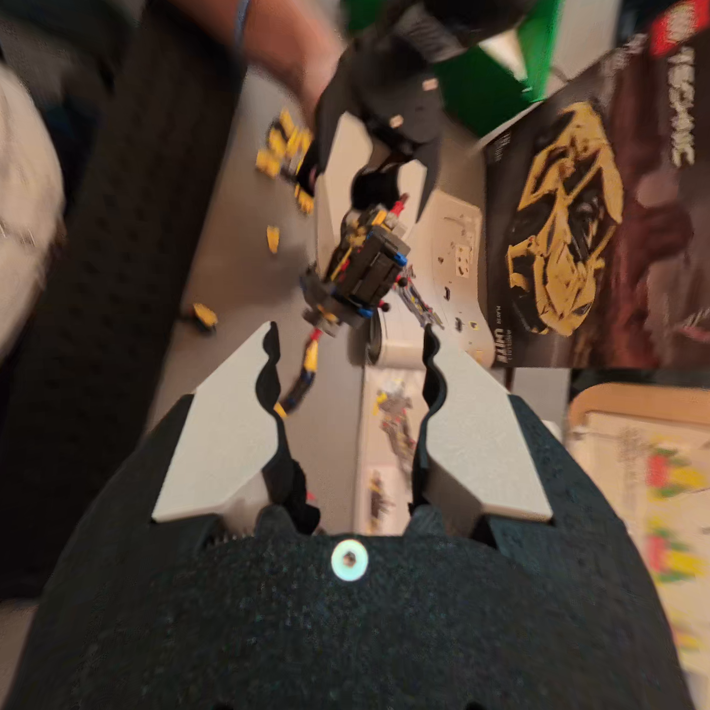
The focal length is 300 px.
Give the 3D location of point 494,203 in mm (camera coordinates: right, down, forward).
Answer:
(232, -253, 497)

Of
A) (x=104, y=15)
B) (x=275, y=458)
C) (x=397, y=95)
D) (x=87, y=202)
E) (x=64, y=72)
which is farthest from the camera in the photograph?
(x=64, y=72)

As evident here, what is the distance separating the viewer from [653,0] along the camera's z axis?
2.680 ft

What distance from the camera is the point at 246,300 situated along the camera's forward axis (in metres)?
0.347

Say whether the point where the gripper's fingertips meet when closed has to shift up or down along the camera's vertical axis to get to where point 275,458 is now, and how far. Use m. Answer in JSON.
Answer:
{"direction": "down", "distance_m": 0.040}

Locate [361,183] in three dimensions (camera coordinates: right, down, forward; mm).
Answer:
(5, -138, 239)

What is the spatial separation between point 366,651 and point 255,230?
384 mm

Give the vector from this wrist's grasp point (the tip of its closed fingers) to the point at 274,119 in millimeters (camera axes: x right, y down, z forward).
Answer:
(-97, -274, 213)

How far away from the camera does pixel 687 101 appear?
297mm

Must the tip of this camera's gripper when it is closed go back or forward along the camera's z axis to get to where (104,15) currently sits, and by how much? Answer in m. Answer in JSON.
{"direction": "forward", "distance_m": 0.157}

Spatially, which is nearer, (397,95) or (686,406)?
(397,95)

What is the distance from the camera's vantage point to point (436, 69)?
41.7 cm

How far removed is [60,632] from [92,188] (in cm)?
36.1

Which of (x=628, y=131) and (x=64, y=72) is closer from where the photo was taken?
(x=628, y=131)

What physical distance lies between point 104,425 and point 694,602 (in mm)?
594

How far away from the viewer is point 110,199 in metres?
0.280

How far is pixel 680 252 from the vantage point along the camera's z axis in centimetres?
30.0

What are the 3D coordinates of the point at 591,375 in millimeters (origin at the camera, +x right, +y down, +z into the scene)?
(1401, 120, 1767)

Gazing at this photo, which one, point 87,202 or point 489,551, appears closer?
point 489,551

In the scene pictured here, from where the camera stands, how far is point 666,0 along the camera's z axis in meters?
0.791

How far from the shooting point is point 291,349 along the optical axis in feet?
1.207

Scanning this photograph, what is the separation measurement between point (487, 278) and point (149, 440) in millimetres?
537

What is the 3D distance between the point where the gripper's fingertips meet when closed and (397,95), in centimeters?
16.8

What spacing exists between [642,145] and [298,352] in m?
0.451

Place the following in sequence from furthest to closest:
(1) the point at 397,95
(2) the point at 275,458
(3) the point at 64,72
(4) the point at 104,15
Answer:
(3) the point at 64,72, (4) the point at 104,15, (1) the point at 397,95, (2) the point at 275,458

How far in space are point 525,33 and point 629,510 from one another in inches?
28.22

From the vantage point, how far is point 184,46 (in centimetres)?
30.7
